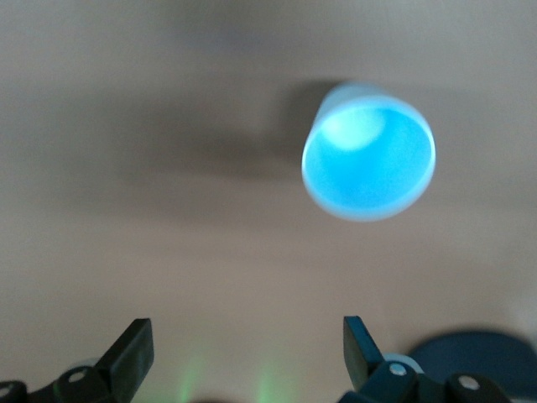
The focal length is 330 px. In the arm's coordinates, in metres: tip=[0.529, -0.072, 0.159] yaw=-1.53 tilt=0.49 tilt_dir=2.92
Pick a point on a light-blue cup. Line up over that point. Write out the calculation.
Light-blue cup: pixel (370, 154)
Going straight down, the gripper lands at: (280, 171)
Offset right in the picture ≈ 0.073 m
Offset up in the picture ≈ 0.028 m
Picture right, in the arm's axes = (cos(yaw), sin(yaw)) = (cos(-1.53), sin(-1.53)) = (0.041, -0.999)
Picture up, in the arm's axes = (-sin(yaw), cos(yaw)) = (0.999, 0.041)
Move = offset right × picture right + offset up × picture up = 0.073 × (0.041, -0.999) + 0.028 × (0.999, 0.041) = (0.031, -0.072) m
Target = tip + move = (0.529, -0.072) + (0.031, -0.072) = (0.560, -0.144) m
Length of the move = √(0.031² + (-0.072)²) = 0.078 m
Lined up already (within 0.02 m)? 0.078 ≥ 0.02, so no
